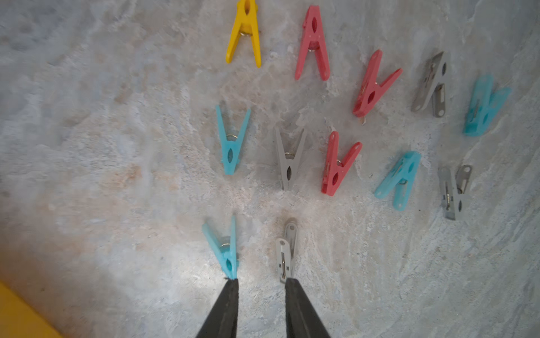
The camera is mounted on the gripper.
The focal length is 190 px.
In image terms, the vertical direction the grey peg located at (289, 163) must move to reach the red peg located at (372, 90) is up.
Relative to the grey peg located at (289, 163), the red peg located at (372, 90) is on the right in the image.
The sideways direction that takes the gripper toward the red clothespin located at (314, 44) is right.
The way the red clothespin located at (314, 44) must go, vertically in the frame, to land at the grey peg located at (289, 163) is down.
